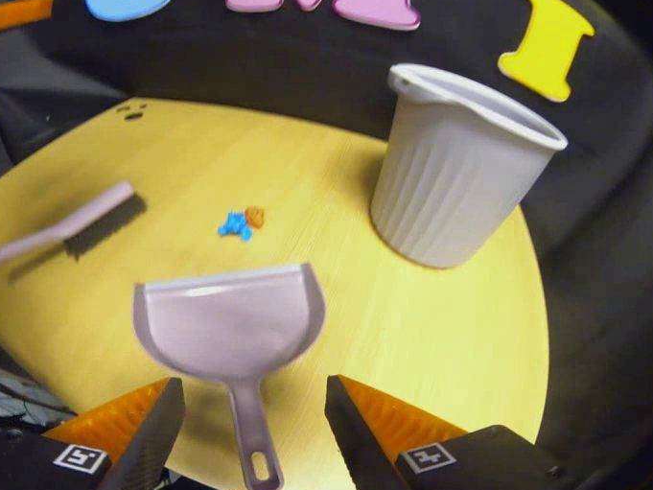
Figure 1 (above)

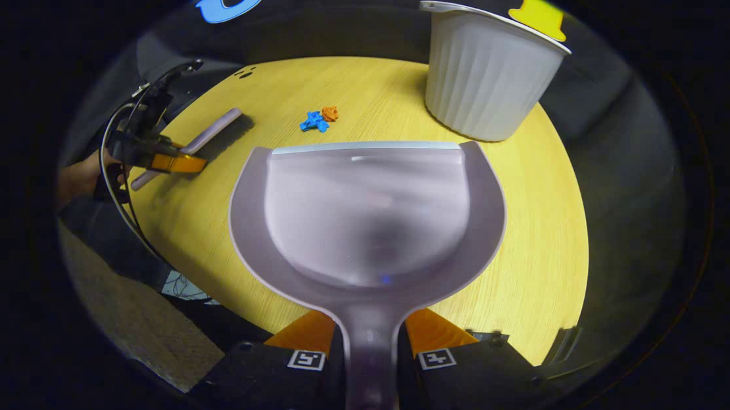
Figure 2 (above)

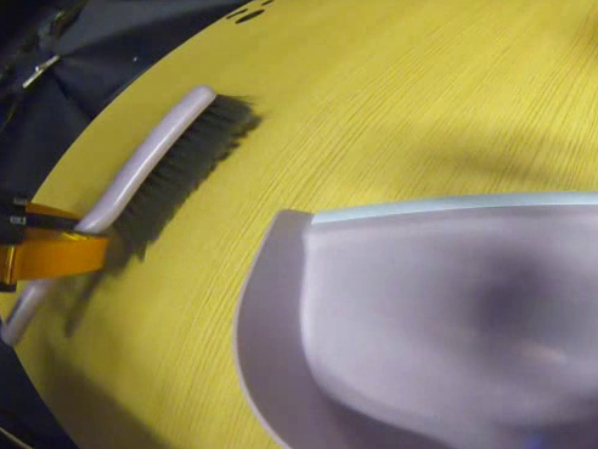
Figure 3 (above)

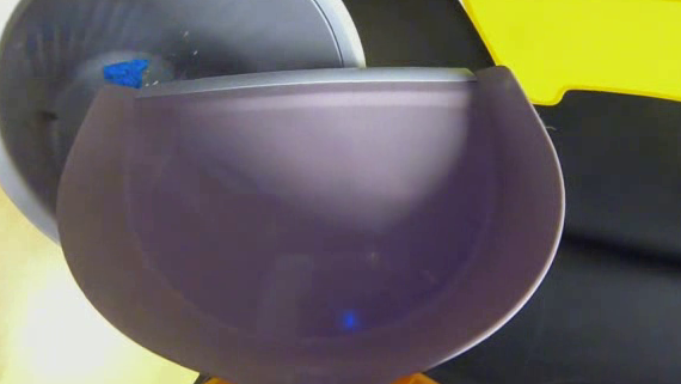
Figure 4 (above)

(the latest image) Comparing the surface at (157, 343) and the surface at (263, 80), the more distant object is the surface at (263, 80).
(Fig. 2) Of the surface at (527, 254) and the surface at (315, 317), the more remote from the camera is the surface at (527, 254).
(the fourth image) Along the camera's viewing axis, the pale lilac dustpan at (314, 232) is 7.2 in out.
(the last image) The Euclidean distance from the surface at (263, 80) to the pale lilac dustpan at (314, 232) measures 3.5 in.
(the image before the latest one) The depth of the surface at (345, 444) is 5.3 in.
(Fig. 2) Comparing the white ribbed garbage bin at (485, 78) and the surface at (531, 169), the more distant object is the surface at (531, 169).
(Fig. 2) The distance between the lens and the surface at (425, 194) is 7.2 in.
